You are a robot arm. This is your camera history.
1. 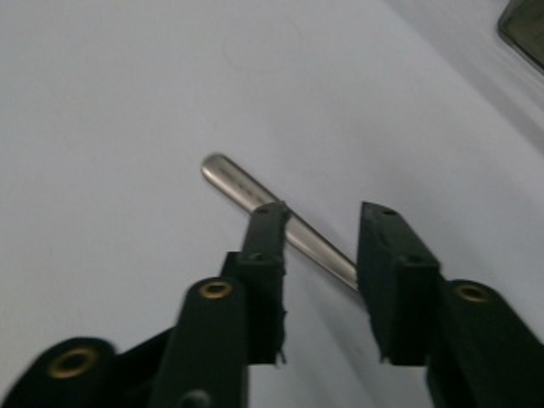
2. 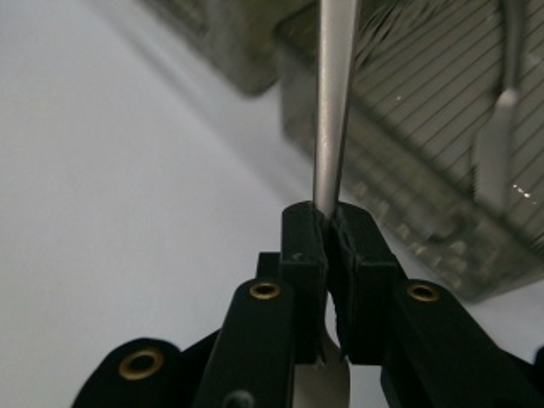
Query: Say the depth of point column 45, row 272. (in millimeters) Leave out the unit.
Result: 205
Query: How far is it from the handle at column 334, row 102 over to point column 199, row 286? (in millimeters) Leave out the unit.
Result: 140
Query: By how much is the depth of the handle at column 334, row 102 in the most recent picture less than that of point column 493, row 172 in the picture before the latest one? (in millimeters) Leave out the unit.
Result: 64
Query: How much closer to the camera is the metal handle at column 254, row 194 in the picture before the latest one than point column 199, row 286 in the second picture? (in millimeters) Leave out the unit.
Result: 43
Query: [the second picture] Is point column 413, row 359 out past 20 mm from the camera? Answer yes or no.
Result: Yes.
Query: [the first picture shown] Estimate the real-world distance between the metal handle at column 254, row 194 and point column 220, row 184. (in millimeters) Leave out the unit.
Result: 15
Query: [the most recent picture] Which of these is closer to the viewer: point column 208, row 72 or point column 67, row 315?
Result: point column 67, row 315
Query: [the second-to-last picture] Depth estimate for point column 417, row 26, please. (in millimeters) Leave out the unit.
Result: 179
